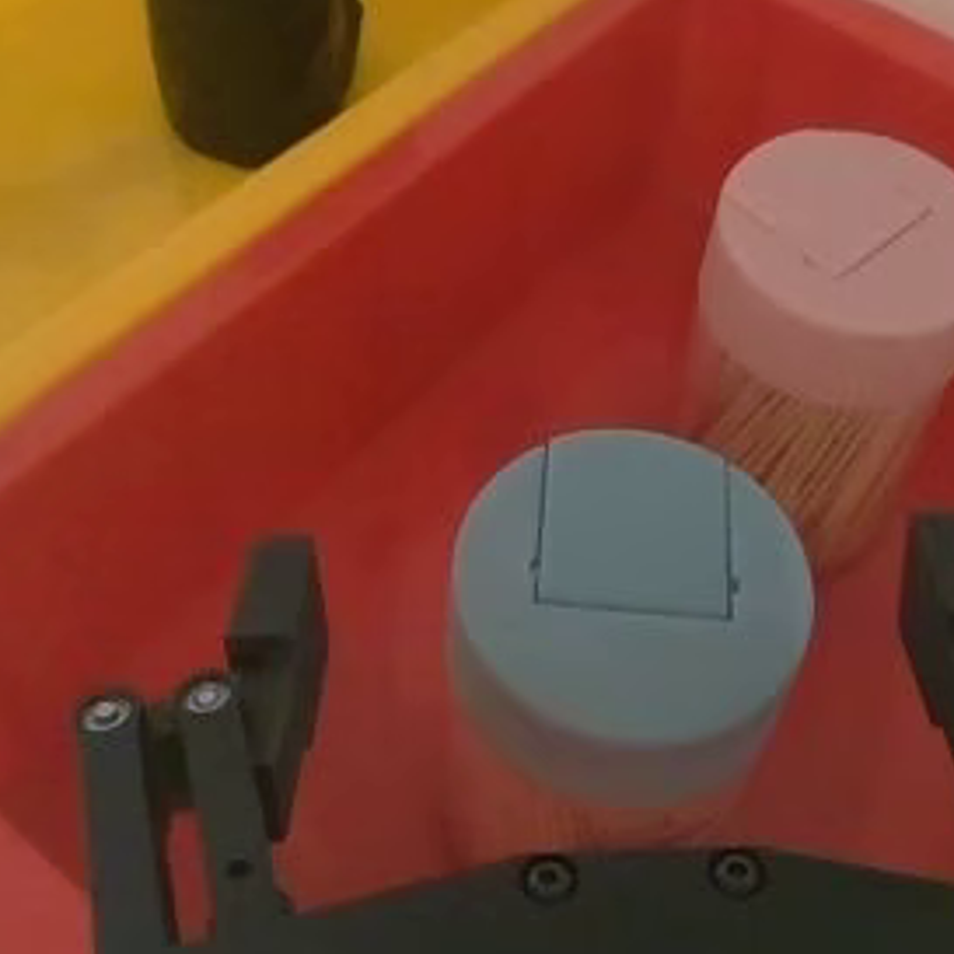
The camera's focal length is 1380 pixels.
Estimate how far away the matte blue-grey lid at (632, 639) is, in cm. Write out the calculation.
Actual span ≈ 5.0 cm
Endpoints: (632, 431), (632, 805)
Span in the image = 805 - 431 = 374 px
Distance from the camera = focal length · actual span / span in the image = 1380 · 5.0 / 374 = 18.4 cm
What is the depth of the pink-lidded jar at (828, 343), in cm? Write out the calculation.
Actual span ≈ 4.4 cm
Endpoints: (701, 285), (939, 394)
Span in the image = √((939 - 701)² + (394 - 285)²) = 262 px
Distance from the camera = focal length · actual span / span in the image = 1380 · 4.4 / 262 = 23.2 cm
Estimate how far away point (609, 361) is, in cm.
30.9
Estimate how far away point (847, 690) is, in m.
0.262
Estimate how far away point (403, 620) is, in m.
0.263
